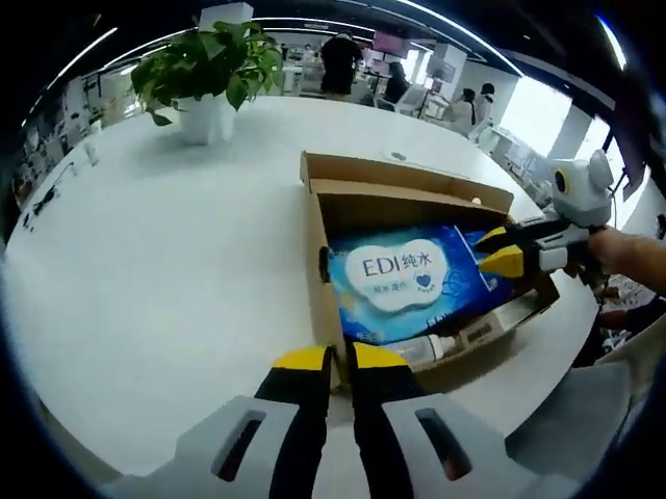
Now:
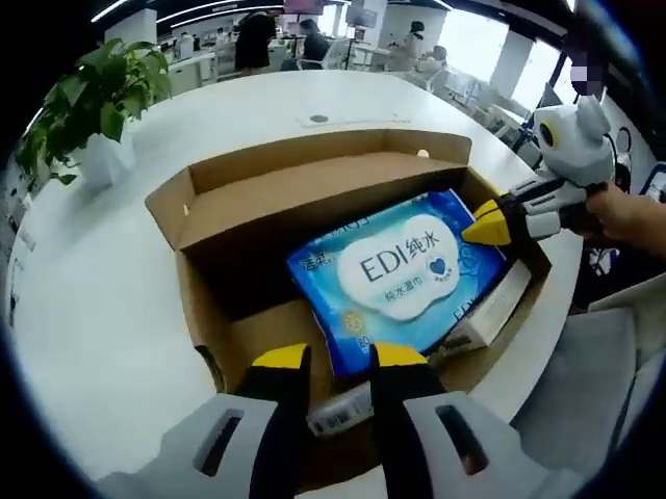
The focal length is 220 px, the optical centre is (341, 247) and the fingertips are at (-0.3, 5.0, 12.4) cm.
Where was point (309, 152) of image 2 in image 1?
[393, 177]
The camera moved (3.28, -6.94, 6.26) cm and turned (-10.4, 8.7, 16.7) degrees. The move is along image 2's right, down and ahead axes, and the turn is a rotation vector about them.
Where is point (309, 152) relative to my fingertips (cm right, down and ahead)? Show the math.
In image 1: (393, 177)
Lens distortion: small
With the camera's turn undone = (393, 177) rotated by (10.4, -8.7, -16.7) degrees = (332, 124)
Shift in y = 124 − 152 = -28 px
Pixels from centre = 124 − 247 = -123 px
Depth = (focal length × move down − pixels from centre × move ahead) ÷ shift = (220 × (-6.94) − (-123) × 6.26) ÷ (-28) = (-1526.8 − (-769.98)) ÷ (-28) = -756.82 ÷ (-28) = 27.0 cm
Right of the camera ≈ -4.2 cm
Down from the camera ≈ -12.7 cm
From the fingertips = (right, down, depth) − fingertips = (-4.2, -12.7, 27.0) − (-0.3, 5.0, 12.4) = (-3.9, -17.7, 14.6) cm
Between the fingers? no
